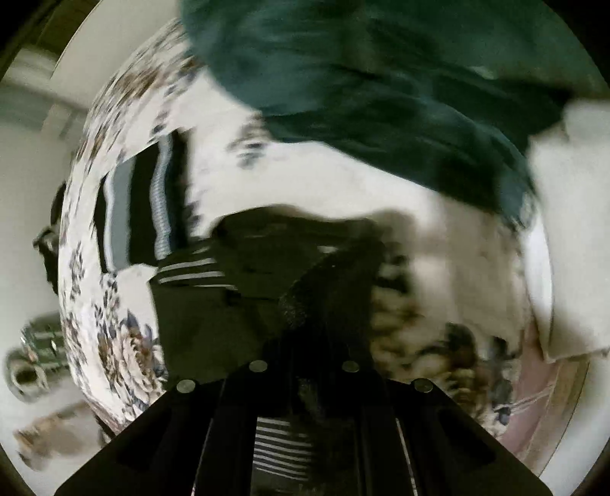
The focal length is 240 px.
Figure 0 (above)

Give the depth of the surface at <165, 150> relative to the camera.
Along the camera's viewing axis, the surface at <165, 150> is 36.2 centimetres out.
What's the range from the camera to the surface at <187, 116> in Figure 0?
The camera's distance to the surface at <187, 116> in Figure 0 comes out to 39.2 centimetres.
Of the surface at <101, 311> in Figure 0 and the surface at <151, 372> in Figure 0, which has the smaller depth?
Between the surface at <101, 311> in Figure 0 and the surface at <151, 372> in Figure 0, the one that comes first in depth is the surface at <151, 372> in Figure 0.
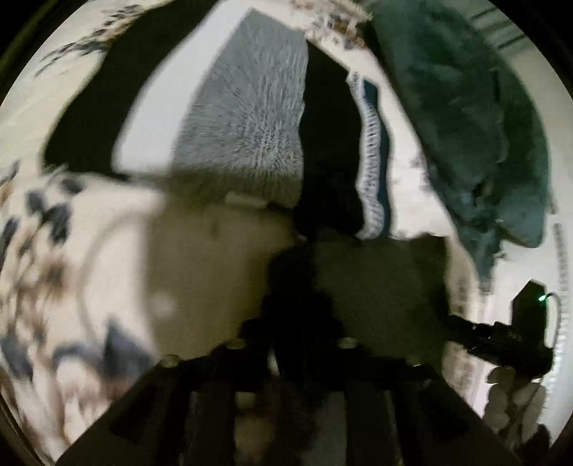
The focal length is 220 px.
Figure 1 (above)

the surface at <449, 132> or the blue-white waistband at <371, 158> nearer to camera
Of the surface at <449, 132> and the blue-white waistband at <371, 158>, the one in front from the camera's view is the blue-white waistband at <371, 158>.
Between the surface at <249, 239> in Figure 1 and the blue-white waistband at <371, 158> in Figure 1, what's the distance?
Between the surface at <249, 239> in Figure 1 and the blue-white waistband at <371, 158> in Figure 1, the distance is 13.7 centimetres.
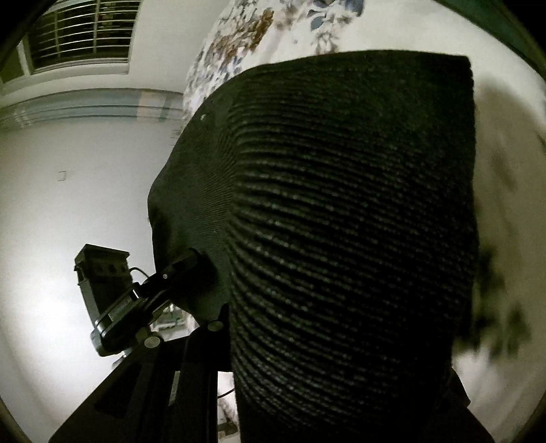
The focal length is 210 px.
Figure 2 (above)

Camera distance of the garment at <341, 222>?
The range from the camera to the garment at <341, 222> is 5.4 centimetres.
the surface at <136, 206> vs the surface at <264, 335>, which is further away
From the camera's viewpoint, the farther of the surface at <136, 206> and the surface at <264, 335> is the surface at <136, 206>.
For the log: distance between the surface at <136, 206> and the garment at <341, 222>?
The direct distance between the surface at <136, 206> and the garment at <341, 222> works out to 201.9 centimetres.
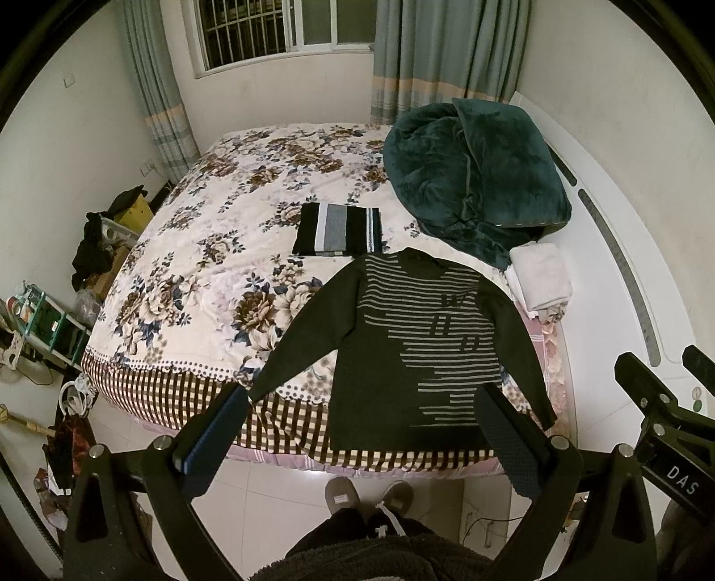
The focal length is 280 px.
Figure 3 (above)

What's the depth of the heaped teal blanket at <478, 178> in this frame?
From the viewpoint of this photo, the heaped teal blanket at <478, 178> is 77.1 centimetres away.
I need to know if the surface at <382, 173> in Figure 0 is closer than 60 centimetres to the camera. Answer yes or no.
yes
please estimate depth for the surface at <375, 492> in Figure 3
The estimated depth of the surface at <375, 492> in Figure 3 from the camera is 77.8 centimetres.
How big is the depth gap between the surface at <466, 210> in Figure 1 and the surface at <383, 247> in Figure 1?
Relative to the surface at <383, 247> in Figure 1, the surface at <466, 210> in Figure 1 is further back by 12.6 centimetres.
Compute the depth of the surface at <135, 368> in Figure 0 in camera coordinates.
The distance from the camera to the surface at <135, 368> in Figure 0 is 41.7 centimetres.
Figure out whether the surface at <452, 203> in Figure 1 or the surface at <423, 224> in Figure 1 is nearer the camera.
Looking at the surface at <423, 224> in Figure 1 and the surface at <452, 203> in Figure 1, the camera sits closer to the surface at <423, 224> in Figure 1.
